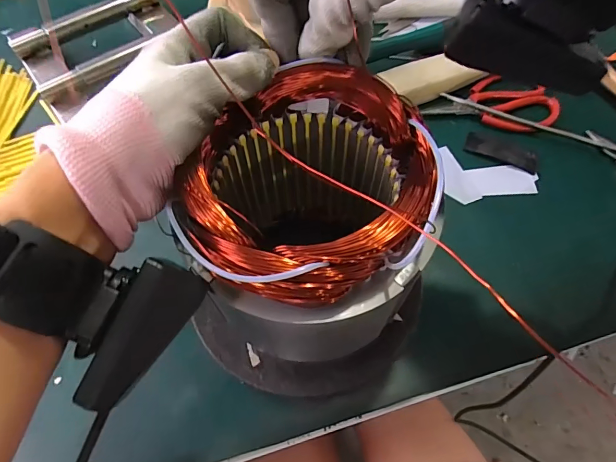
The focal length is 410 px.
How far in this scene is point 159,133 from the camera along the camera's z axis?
179 mm

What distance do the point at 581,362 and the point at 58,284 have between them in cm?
123.5

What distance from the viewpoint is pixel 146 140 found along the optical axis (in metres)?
0.176

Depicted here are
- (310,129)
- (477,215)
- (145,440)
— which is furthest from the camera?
(477,215)

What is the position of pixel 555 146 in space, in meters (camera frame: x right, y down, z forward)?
(0.250, -0.085, 0.413)

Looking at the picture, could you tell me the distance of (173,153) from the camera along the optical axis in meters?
0.187

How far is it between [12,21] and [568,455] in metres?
1.332

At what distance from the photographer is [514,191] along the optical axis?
1.318 feet

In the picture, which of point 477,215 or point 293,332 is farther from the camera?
point 477,215

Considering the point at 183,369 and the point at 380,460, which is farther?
the point at 380,460

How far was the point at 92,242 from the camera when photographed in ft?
0.586

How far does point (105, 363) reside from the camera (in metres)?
0.181

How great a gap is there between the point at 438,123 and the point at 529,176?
0.107 metres

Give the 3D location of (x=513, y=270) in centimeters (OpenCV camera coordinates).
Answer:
(18.3, 3.5, 36.4)

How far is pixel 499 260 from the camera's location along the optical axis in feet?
1.216

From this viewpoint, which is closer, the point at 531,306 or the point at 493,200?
the point at 531,306

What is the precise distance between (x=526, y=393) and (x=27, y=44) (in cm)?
116.8

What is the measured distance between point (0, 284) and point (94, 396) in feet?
0.210

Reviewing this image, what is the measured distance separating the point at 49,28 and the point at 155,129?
1.335ft

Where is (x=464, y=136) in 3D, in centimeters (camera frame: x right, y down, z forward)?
(16.5, -10.0, 43.2)

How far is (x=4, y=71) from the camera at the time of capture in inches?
19.43

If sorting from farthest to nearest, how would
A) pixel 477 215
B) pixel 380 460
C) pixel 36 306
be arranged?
pixel 380 460 → pixel 477 215 → pixel 36 306

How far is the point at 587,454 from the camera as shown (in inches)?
37.03
